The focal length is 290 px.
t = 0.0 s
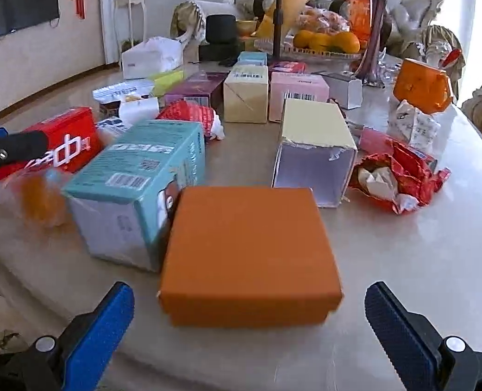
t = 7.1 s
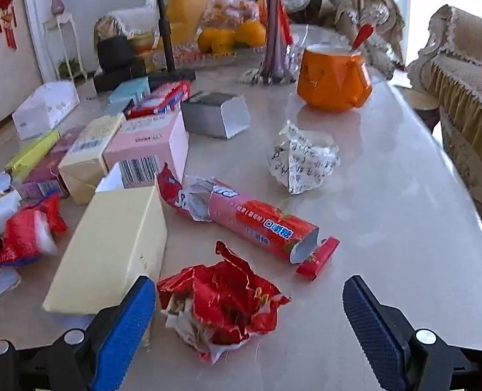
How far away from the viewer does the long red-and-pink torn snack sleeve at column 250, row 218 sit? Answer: 7 inches
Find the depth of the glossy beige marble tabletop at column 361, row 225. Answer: 8 inches
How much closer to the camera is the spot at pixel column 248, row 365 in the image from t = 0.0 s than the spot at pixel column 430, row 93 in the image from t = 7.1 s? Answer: 32 inches
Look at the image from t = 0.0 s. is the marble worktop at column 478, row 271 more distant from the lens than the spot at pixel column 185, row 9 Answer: no
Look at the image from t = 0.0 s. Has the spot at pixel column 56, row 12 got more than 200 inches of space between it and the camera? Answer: no
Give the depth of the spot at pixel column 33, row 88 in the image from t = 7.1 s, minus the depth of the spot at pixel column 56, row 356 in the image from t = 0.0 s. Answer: 101 inches
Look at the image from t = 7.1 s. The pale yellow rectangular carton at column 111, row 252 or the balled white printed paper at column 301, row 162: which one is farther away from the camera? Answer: the balled white printed paper
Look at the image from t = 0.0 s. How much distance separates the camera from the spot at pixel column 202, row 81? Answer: 14 inches
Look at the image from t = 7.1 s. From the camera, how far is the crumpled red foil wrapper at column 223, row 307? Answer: 5 inches
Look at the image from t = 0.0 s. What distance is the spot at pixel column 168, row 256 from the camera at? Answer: 4 inches
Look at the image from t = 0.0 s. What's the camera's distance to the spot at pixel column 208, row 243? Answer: 5 inches
